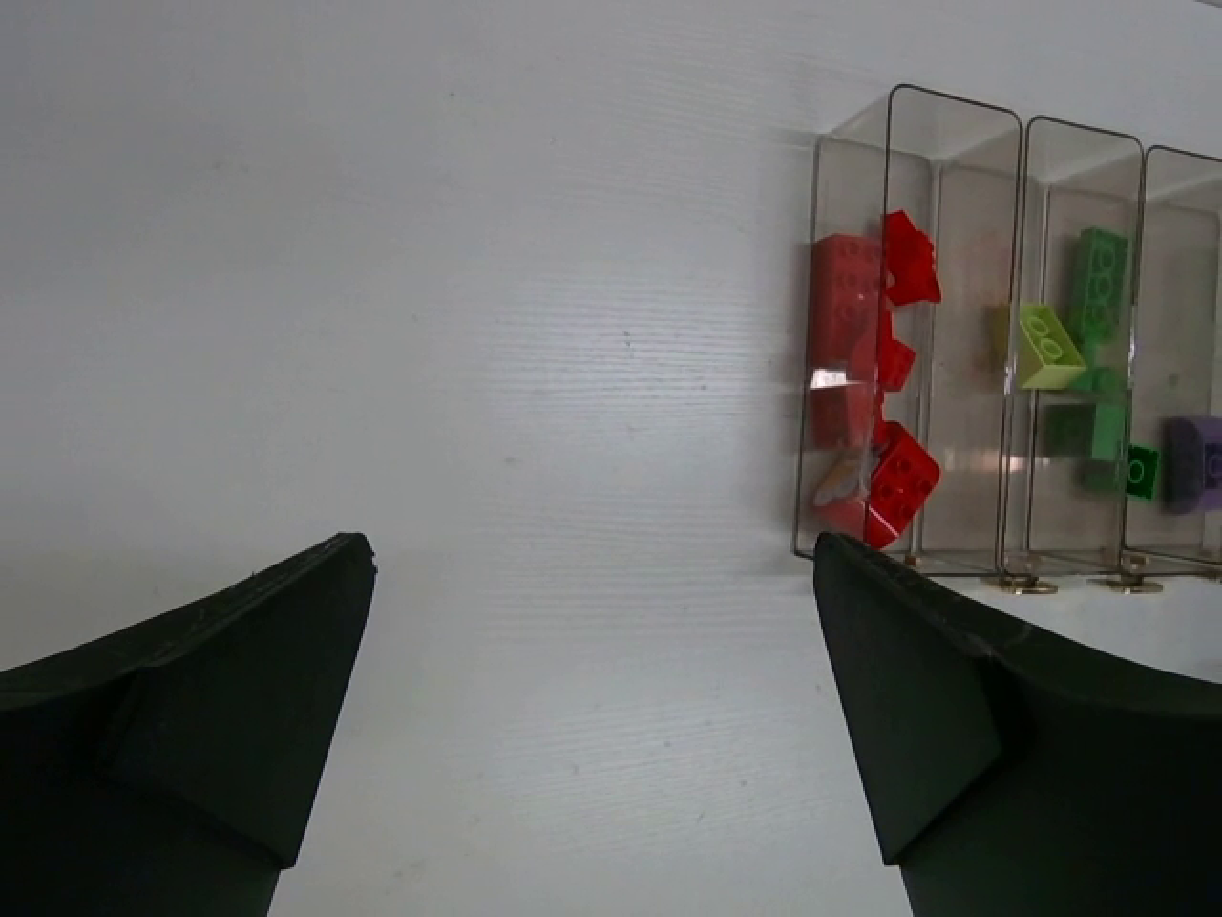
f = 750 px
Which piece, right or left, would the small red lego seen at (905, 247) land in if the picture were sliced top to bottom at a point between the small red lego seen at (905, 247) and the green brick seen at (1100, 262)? Left.
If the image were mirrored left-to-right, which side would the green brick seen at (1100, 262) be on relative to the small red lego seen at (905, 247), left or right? Left.
